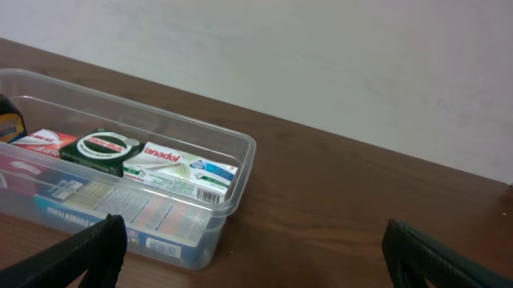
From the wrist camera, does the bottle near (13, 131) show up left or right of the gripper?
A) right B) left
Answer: B)
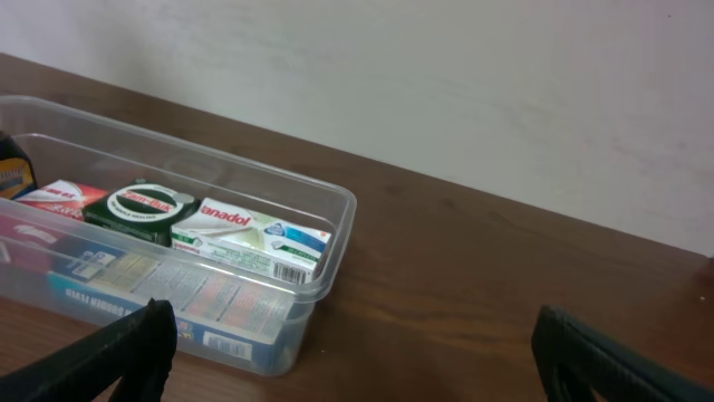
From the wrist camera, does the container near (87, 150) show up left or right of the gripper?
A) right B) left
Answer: B)
